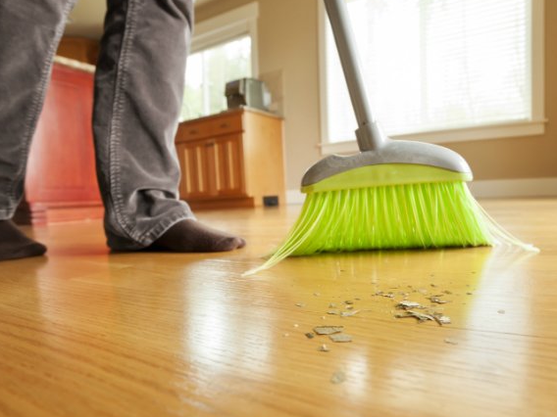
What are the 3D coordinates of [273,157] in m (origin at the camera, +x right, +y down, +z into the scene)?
(-0.04, -0.41, 3.39)

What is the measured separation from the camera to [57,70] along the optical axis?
2.02m

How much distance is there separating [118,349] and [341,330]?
0.42ft

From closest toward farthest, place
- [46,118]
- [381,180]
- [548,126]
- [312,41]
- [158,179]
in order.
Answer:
1. [381,180]
2. [158,179]
3. [46,118]
4. [548,126]
5. [312,41]

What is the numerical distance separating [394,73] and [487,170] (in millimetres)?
929

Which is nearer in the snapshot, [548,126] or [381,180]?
[381,180]

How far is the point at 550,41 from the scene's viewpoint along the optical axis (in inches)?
96.9

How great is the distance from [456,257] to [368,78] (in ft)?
9.23

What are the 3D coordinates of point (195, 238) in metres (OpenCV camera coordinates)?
(-0.13, 0.05, 0.68)

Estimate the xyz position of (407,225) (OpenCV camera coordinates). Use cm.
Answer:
(18, 2, 59)

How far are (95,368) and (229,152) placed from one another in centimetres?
305

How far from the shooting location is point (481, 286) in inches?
13.8

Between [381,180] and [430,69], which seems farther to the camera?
[430,69]

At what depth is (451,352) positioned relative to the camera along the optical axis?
0.68 ft

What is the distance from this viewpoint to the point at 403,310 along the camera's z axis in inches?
11.3

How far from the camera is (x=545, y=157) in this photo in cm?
257

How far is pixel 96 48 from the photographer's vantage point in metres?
4.64

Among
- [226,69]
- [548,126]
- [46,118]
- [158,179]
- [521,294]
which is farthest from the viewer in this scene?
[226,69]

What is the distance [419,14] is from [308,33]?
2.71ft

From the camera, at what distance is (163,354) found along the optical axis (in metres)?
0.22

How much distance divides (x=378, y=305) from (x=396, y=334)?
66 millimetres

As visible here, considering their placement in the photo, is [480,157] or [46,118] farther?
[480,157]

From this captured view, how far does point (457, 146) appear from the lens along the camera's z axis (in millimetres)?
2812
